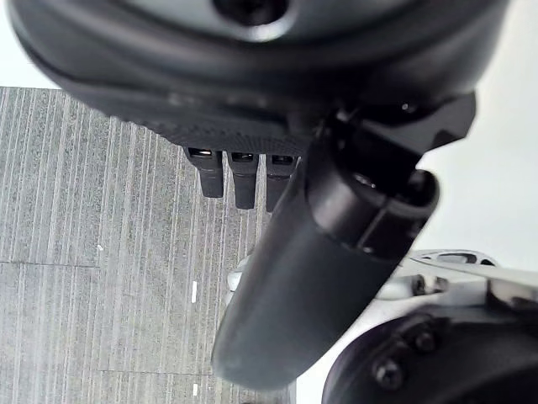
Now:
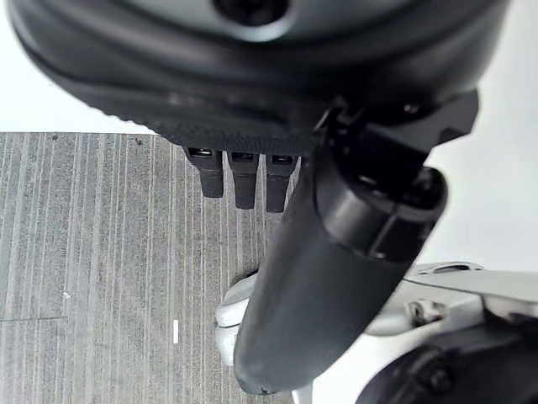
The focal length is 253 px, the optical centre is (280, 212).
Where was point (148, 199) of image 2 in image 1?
[176, 164]
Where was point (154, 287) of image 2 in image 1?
[177, 249]
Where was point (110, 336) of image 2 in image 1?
[136, 288]
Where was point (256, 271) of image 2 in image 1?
hidden
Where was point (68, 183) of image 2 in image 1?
[104, 143]
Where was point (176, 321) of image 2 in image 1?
[195, 282]
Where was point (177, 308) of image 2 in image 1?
[197, 271]
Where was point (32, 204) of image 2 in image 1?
[72, 161]
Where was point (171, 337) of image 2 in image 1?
[189, 296]
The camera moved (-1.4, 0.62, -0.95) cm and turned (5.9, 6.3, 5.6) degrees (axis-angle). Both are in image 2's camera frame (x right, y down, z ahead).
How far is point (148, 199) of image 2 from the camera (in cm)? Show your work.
In image 1: (176, 164)
Lens distortion: small
Without the rotation = (176, 164) rotated by (-5.9, -6.3, -5.6) degrees = (140, 201)
Disparity in x = 140 − 148 = -8 px, too small to triangulate
Depth by eye ≈ 60.2 cm
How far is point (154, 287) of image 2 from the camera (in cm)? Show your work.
In image 1: (177, 249)
Lens distortion: small
Without the rotation = (177, 249) rotated by (-5.9, -6.3, -5.6) degrees = (146, 291)
Disparity in x = 146 − 154 = -8 px, too small to triangulate
Depth by eye ≈ 57.4 cm
